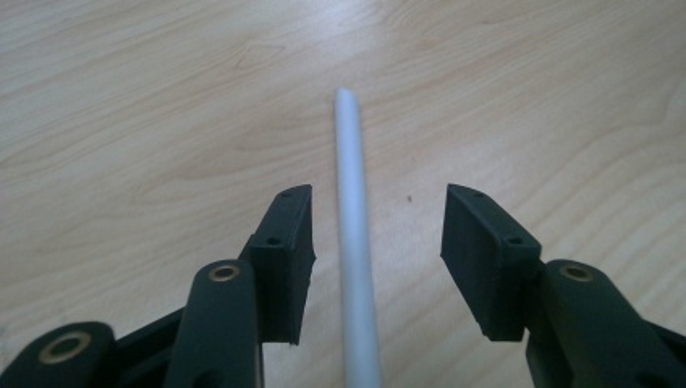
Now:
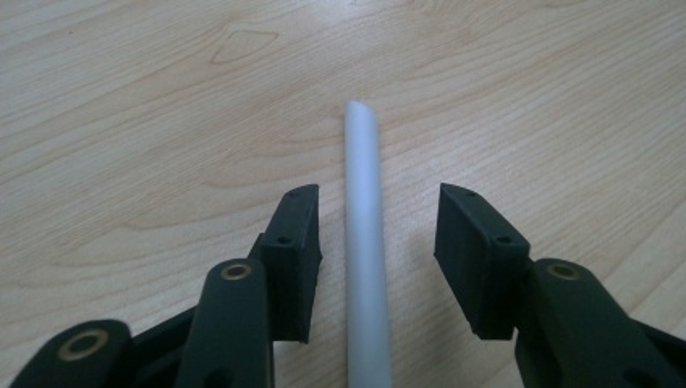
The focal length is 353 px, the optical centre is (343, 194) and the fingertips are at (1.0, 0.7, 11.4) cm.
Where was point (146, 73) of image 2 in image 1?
[188, 76]
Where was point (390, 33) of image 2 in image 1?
[368, 43]
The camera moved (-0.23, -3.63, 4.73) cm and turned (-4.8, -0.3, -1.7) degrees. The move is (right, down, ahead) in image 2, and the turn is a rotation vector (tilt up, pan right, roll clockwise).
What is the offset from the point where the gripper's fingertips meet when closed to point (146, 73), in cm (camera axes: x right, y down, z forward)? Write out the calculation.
Same point in image 1: (188, 76)
Lens distortion: small
Without the rotation = (188, 76) rotated by (4.8, 0.3, 1.7) degrees = (189, 38)
Parallax in x = 189 - 146 = 43 px
Pixels from centre = 189 - 343 = -154 px
Depth = (focal length * move right - pixels from centre * move ahead) / parallax = (353 * (-0.23) - (-154) * 4.73) / 43 = (-81.19 - (-728.42)) / 43 = 647.23 / 43 = 15.1 cm
Right of the camera = (x - centre x) * depth / focal length = (146 - 343) * 15.1 / 353 = -8.4 cm
Down from the camera = (y - centre y) * depth / focal length = (73 - 194) * 15.1 / 353 = -5.2 cm
From the fingertips = (right, down, depth) - fingertips = (-8.4, -5.2, 15.1) - (1.0, 0.7, 11.4) = (-9.4, -5.9, 3.7) cm
Would closing now pinch that exact spot? no
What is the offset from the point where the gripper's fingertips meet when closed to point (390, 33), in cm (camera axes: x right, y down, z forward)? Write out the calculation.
Same point in image 1: (368, 43)
Lens distortion: small
Without the rotation = (368, 43) rotated by (4.8, 0.3, 1.7) degrees = (376, 7)
Parallax in y = 7 - 33 = -26 px
Pixels from centre = 7 - 194 = -187 px
Depth = (focal length * move down - pixels from centre * move ahead) / parallax = (353 * (-3.63) - (-187) * 4.73) / (-26) = (-1281.39 - (-884.51)) / (-26) = -396.88 / (-26) = 15.3 cm
Right of the camera = (x - centre x) * depth / focal length = (390 - 343) * 15.3 / 353 = 2.0 cm
Down from the camera = (y - centre y) * depth / focal length = (33 - 194) * 15.3 / 353 = -7.0 cm
From the fingertips = (right, down, depth) - fingertips = (2.0, -7.0, 15.3) - (1.0, 0.7, 11.4) = (1.0, -7.7, 3.9) cm
Would closing now pinch that exact spot? no
